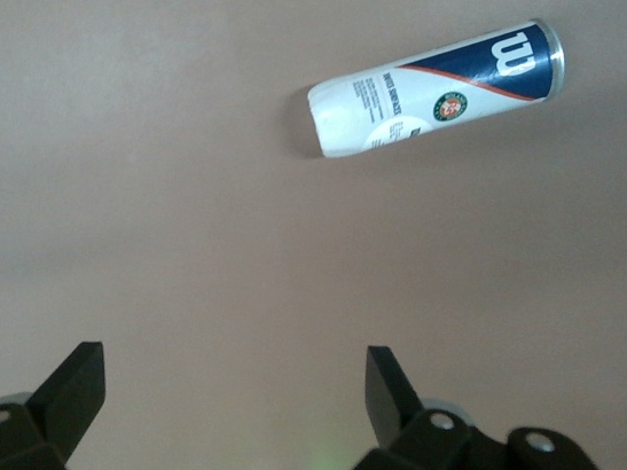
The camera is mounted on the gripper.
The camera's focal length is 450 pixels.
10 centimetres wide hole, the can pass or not yes
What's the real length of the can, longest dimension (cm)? 21.5 centimetres
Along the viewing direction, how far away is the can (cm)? 37.5 centimetres
